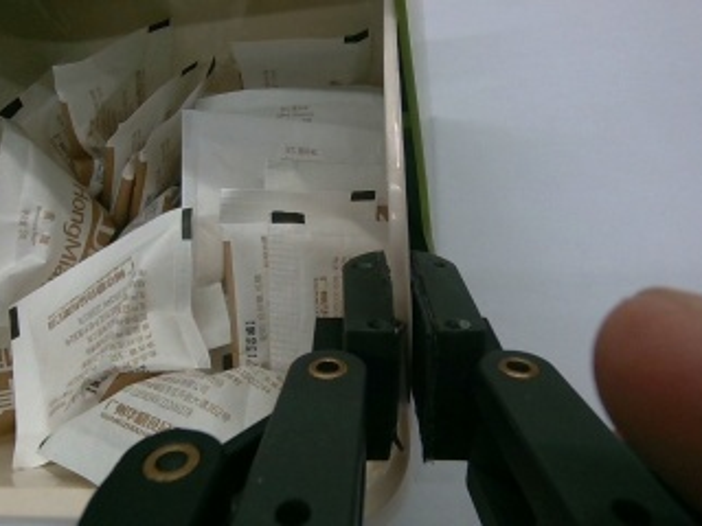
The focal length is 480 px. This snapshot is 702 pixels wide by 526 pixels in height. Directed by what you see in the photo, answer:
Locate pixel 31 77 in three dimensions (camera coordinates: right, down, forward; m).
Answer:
(-0.108, -0.063, 0.162)

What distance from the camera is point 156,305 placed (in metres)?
0.124

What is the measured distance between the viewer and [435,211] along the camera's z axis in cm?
21.7

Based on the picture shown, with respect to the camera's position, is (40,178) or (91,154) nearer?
(40,178)

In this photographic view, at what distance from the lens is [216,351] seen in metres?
0.120

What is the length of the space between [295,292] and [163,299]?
0.036m

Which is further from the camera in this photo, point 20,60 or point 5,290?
point 20,60

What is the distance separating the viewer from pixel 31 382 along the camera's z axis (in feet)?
0.383

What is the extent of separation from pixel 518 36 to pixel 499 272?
190 mm

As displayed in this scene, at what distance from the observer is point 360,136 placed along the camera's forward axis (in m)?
0.143

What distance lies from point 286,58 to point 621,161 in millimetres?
155

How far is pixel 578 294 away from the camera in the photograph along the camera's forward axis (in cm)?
17.6

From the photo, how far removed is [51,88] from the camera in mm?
159

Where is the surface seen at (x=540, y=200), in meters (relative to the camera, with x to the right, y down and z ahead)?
(0.084, -0.028, 0.209)

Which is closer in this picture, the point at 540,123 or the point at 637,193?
the point at 637,193

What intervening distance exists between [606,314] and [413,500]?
0.306 ft

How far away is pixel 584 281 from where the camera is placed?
0.179 m
